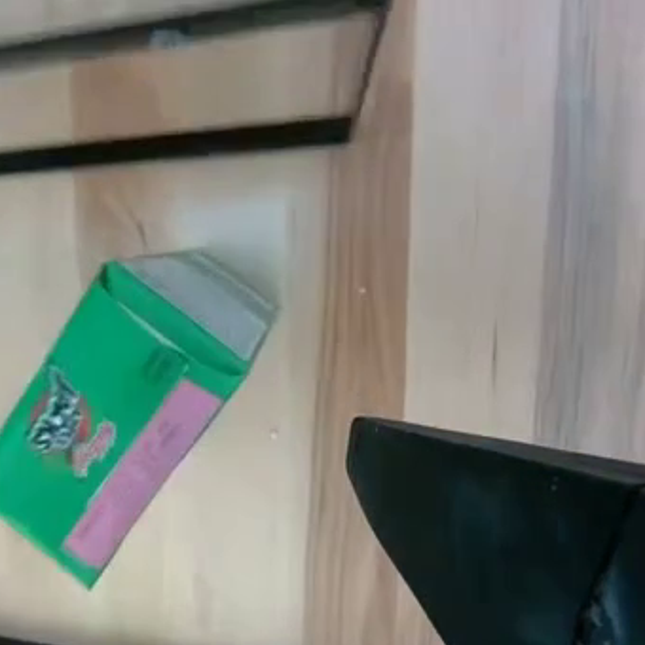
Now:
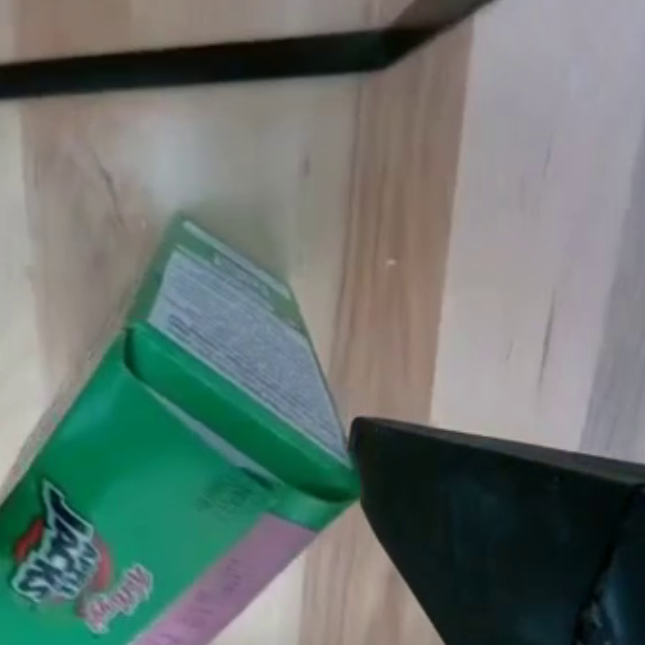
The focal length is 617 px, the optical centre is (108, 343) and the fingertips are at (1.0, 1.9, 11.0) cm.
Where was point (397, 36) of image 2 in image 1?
[357, 120]
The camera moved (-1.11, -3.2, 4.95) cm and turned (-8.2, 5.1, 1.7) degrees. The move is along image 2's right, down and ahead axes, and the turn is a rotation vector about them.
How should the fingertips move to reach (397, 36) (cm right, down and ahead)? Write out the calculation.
In image 1: (357, 120)
Lens distortion: small
Without the rotation = (357, 120) rotated by (8.2, -5.1, -1.7) degrees = (301, 16)
Disparity in x = 301 − 397 = -96 px
Pixels from centre = 301 − 108 = 193 px
Depth = (focal length × move right − pixels from centre × move ahead) ÷ disparity = (617 × (-1.11) − 193 × 4.95) ÷ (-96) = (-684.87 − 955.35) ÷ (-96) = -1640.22 ÷ (-96) = 17.1 cm
Right of the camera = (x − centre x) × depth ÷ focal length = (397 − 108) × 17.1 ÷ 617 = 8.0 cm
Down from the camera = (y − centre y) × depth ÷ focal length = (36 − 343) × 17.1 ÷ 617 = -8.5 cm
From the fingertips = (right, down, depth) − fingertips = (8.0, -8.5, 17.1) − (1.0, 1.9, 11.0) = (7.0, -10.4, 6.1) cm
If I closed now, would that point be between the fingertips? no
